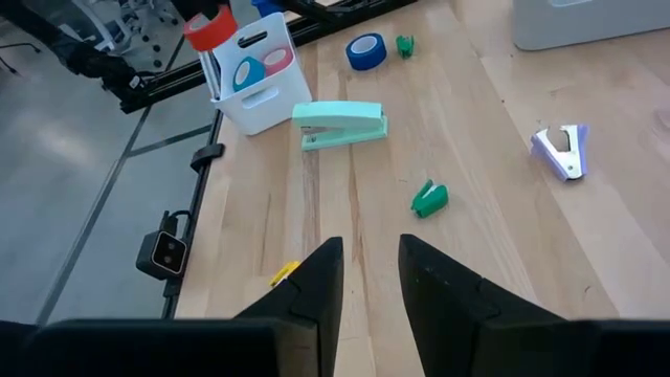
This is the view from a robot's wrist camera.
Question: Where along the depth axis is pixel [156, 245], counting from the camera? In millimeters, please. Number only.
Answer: 394

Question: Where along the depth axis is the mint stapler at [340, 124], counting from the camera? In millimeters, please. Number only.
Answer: 421

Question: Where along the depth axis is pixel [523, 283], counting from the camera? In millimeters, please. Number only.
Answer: 279

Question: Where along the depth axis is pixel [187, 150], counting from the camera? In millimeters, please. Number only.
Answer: 2197

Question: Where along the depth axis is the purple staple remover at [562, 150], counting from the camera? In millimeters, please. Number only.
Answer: 321

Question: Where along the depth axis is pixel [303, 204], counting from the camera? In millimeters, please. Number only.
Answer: 417

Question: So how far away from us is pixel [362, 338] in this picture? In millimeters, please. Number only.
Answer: 301

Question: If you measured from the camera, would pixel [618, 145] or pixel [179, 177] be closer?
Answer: pixel [618, 145]

